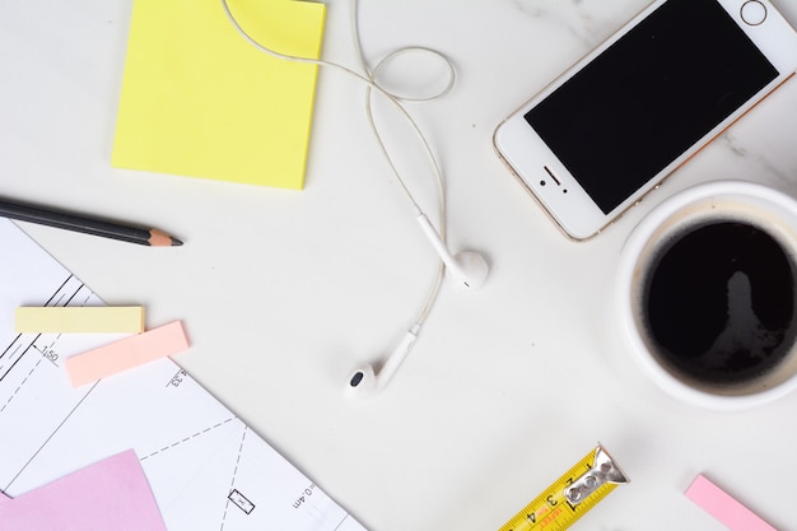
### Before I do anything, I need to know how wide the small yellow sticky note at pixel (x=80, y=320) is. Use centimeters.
It measures about 1.0 centimetres.

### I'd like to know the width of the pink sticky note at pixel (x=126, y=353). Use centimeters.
1.1 centimetres or so.

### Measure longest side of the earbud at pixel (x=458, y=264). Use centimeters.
I'd say 3.6 centimetres.

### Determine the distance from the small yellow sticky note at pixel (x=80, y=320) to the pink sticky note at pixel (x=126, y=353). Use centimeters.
Roughly 2.3 centimetres in a straight line.

